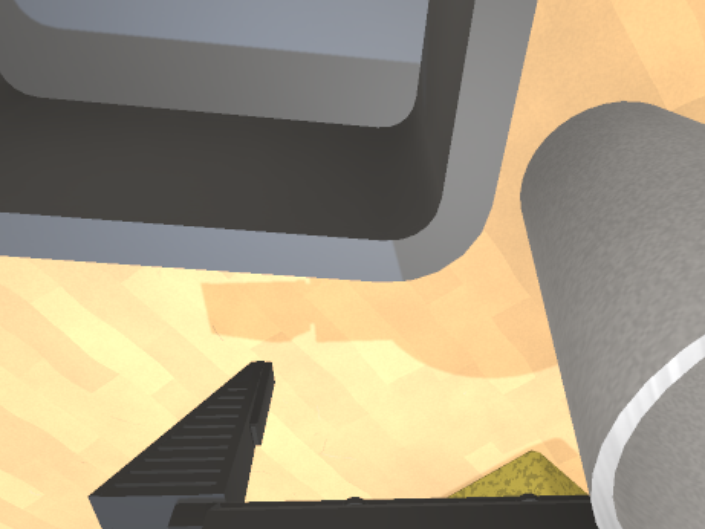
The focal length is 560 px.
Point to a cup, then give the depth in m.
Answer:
(670, 288), 0.071 m

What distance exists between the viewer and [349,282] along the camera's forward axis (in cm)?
16.3

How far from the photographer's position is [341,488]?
0.700 feet

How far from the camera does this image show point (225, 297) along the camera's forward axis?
167 millimetres

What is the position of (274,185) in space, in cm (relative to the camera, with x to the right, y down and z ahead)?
(-1.4, -1.4, 10.3)

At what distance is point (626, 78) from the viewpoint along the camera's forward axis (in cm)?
12.9

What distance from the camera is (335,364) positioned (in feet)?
0.592

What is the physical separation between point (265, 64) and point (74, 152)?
0.045 meters

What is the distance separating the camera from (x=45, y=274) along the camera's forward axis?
0.164 m

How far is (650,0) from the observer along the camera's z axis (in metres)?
0.120

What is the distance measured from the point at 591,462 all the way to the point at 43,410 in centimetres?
17.9

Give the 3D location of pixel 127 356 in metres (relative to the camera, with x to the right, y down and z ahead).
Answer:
(-0.069, 0.028, 0.180)

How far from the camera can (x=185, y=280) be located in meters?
0.164
